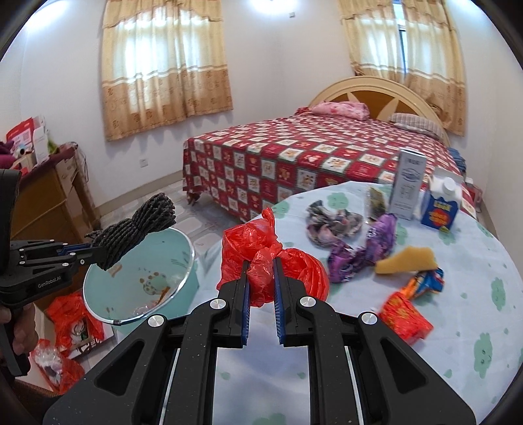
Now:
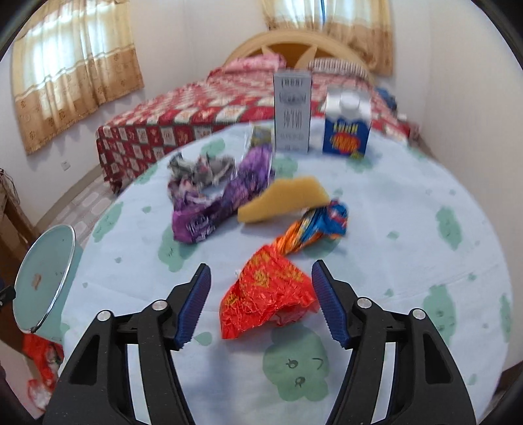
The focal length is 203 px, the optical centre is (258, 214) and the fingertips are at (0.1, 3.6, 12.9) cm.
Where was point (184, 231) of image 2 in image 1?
[337, 272]
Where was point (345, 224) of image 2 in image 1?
[443, 284]
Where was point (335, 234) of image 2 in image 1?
[436, 290]
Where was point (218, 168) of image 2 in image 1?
[354, 224]
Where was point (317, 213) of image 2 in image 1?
[427, 274]
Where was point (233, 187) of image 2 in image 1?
[374, 245]
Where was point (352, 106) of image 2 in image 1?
[451, 189]
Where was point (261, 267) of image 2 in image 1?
[401, 306]
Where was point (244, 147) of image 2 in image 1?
[363, 206]
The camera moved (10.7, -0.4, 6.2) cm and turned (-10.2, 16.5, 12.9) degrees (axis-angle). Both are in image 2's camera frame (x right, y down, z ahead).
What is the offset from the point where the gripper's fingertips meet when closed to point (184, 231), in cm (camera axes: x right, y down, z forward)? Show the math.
In image 1: (337, 272)
Lens distortion: too large to triangulate
Estimated depth ~ 18.4 cm
Right of the camera ~ -7.1 cm
Down from the camera ~ 1.6 cm
Offset = (right, down, depth) - fingertips = (-7.1, 1.6, 18.4) - (0.1, 3.6, 12.9) = (-7.2, -2.0, 5.5) cm
Between the fingers? no
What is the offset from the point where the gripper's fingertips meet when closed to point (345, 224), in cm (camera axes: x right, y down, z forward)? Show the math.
In image 1: (443, 284)
Lens distortion: too large to triangulate
Estimated depth ~ 16.6 cm
Right of the camera ~ 7.6 cm
Down from the camera ~ 0.9 cm
Offset = (right, down, depth) - fingertips = (7.6, 0.9, 16.6) - (0.1, 3.6, 12.9) = (7.5, -2.7, 3.7) cm
Between the fingers? no
